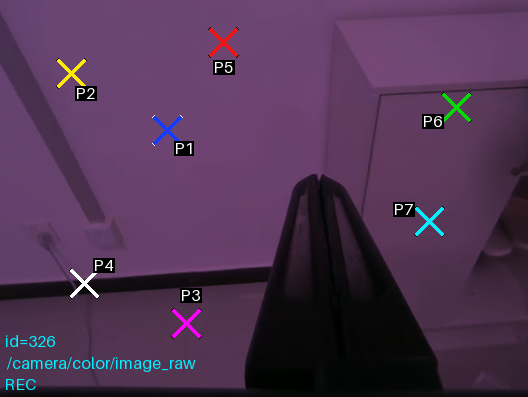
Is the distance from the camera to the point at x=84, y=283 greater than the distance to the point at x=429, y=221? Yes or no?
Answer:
Yes
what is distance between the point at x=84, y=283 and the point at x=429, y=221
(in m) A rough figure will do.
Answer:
About 1.04 metres apart.
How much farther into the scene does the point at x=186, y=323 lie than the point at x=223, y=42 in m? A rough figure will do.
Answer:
Close to 0.41 metres.
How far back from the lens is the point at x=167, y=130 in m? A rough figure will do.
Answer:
About 0.82 metres from the camera.
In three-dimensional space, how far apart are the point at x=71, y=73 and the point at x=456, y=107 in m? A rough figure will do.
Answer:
About 0.69 metres apart.
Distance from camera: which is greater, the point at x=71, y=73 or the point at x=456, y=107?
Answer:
The point at x=71, y=73 is deeper.
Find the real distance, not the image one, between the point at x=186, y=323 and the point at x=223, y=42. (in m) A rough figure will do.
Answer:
I'd say 0.81 metres.
